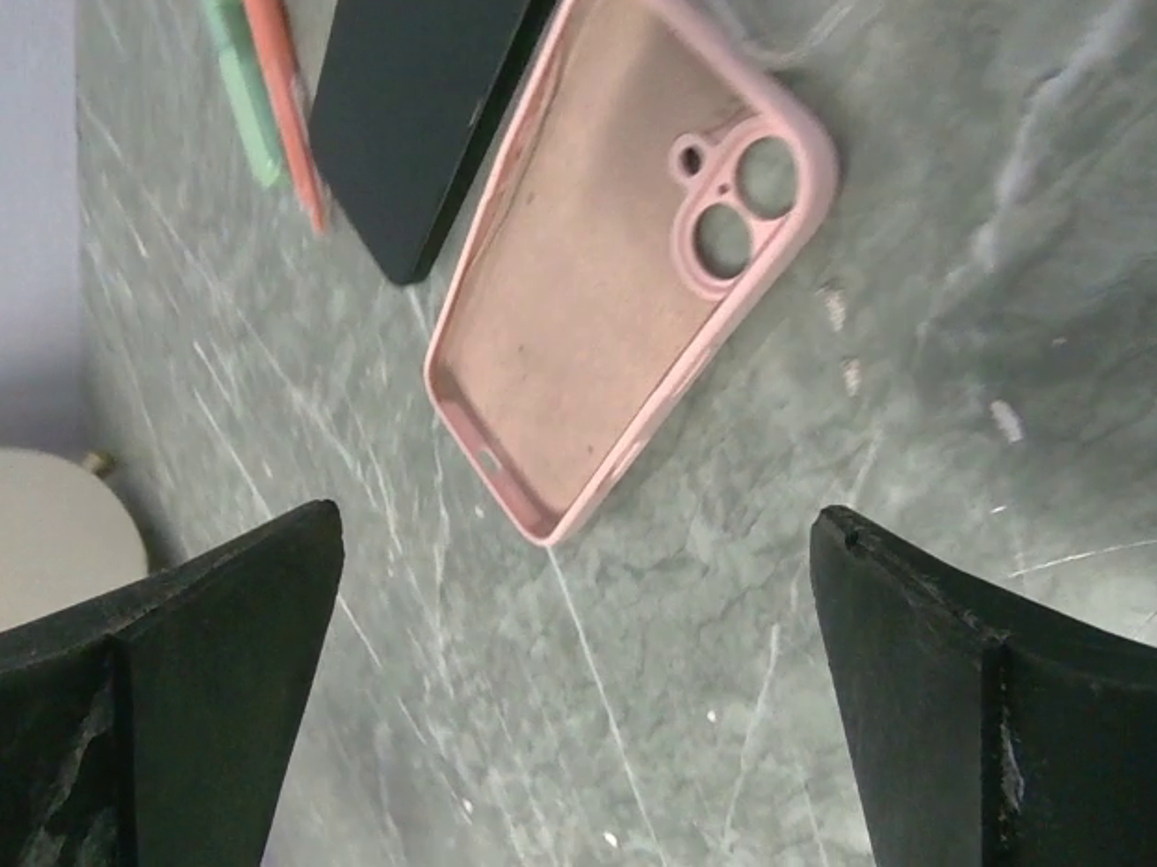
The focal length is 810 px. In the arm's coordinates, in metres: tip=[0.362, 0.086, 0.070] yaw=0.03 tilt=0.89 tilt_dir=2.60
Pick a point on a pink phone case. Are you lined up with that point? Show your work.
Pink phone case: pixel (589, 314)
Where the gripper would land, going straight down: (771, 422)
Error right in the image ≈ -0.058 m
Error up in the image ≈ 0.014 m
Image right, in the arm's axes = (cos(yaw), sin(yaw)) = (cos(0.03), sin(0.03)) = (1.000, 0.030)
Image up, in the arm's axes = (-sin(yaw), cos(yaw)) = (-0.030, 1.000)
Move = error right * image right + error up * image up = -0.058 * (1.000, 0.030) + 0.014 * (-0.030, 1.000) = (-0.058, 0.012) m
New position = tip + move = (0.362, 0.086) + (-0.058, 0.012) = (0.304, 0.098) m
Length of the move = sqrt((-0.058)^2 + 0.012^2) = 0.059 m
Lined up (within 0.02 m)? 0.059 >= 0.02, so no
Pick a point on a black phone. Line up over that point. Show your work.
Black phone: pixel (431, 45)
Where the gripper would land, going straight down: (771, 422)
Error right in the image ≈ -0.110 m
Error up in the image ≈ 0.079 m
Image right, in the arm's axes = (cos(yaw), sin(yaw)) = (cos(0.03), sin(0.03)) = (1.000, 0.030)
Image up, in the arm's axes = (-sin(yaw), cos(yaw)) = (-0.030, 1.000)
Move = error right * image right + error up * image up = -0.110 * (1.000, 0.030) + 0.079 * (-0.030, 1.000) = (-0.112, 0.076) m
New position = tip + move = (0.362, 0.086) + (-0.112, 0.076) = (0.250, 0.162) m
Length of the move = sqrt((-0.112)^2 + 0.076^2) = 0.135 m
Lined up already (within 0.02 m)? 0.135 >= 0.02, so no
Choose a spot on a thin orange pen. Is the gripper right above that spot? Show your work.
Thin orange pen: pixel (266, 36)
Where the gripper would land, going straight down: (771, 422)
Error right in the image ≈ -0.203 m
Error up in the image ≈ 0.083 m
Image right, in the arm's axes = (cos(yaw), sin(yaw)) = (cos(0.03), sin(0.03)) = (1.000, 0.030)
Image up, in the arm's axes = (-sin(yaw), cos(yaw)) = (-0.030, 1.000)
Move = error right * image right + error up * image up = -0.203 * (1.000, 0.030) + 0.083 * (-0.030, 1.000) = (-0.205, 0.077) m
New position = tip + move = (0.362, 0.086) + (-0.205, 0.077) = (0.157, 0.163) m
Length of the move = sqrt((-0.205)^2 + 0.077^2) = 0.219 m
Lined up (within 0.02 m)? 0.219 >= 0.02, so no
